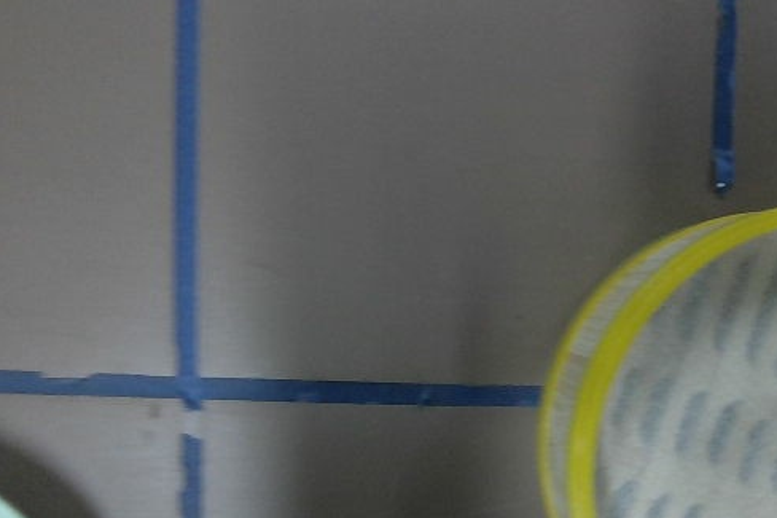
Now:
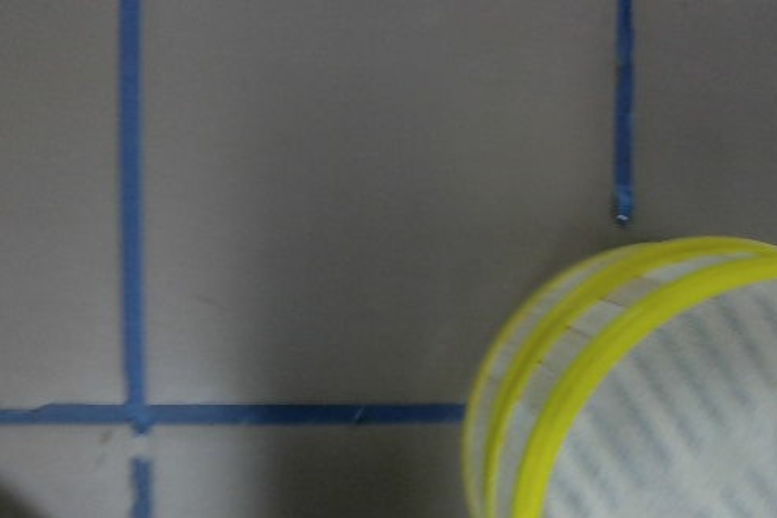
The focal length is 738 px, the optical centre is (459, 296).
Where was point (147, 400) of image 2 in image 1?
[199, 372]
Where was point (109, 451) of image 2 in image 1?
[158, 427]
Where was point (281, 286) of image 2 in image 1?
[345, 251]
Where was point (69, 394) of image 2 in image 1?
[116, 364]
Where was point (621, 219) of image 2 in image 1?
[719, 187]
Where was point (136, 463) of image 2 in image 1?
[186, 440]
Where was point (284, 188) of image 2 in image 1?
[350, 145]
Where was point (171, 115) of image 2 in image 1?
[231, 63]
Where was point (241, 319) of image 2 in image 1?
[301, 287]
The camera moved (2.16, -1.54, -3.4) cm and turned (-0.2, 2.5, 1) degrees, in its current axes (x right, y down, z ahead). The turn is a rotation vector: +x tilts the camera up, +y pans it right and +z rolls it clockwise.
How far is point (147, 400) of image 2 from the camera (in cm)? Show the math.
In image 1: (199, 372)
Lens distortion: small
Corrected for the turn = (199, 372) rotated by (0.2, -2.5, -1) degrees = (164, 376)
Parallax in y = 376 - 400 = -24 px
Pixels from centre = 376 - 296 = 80 px
Depth = (focal length * move down - pixels from centre * move ahead) / parallax = (738 * (-1.54) - 80 * (-3.4)) / (-24) = (-1136.52 - (-272)) / (-24) = -864.52 / (-24) = 36.0 cm
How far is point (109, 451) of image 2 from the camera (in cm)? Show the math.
In image 1: (158, 427)
Lens distortion: small
Corrected for the turn = (158, 427) rotated by (0.2, -2.5, -1) degrees = (122, 432)
Parallax in y = 432 - 451 = -19 px
Pixels from centre = 432 - 296 = 136 px
Depth = (focal length * move down - pixels from centre * move ahead) / parallax = (738 * (-1.54) - 136 * (-3.4)) / (-19) = (-1136.52 - (-462.4)) / (-19) = -674.12 / (-19) = 35.5 cm
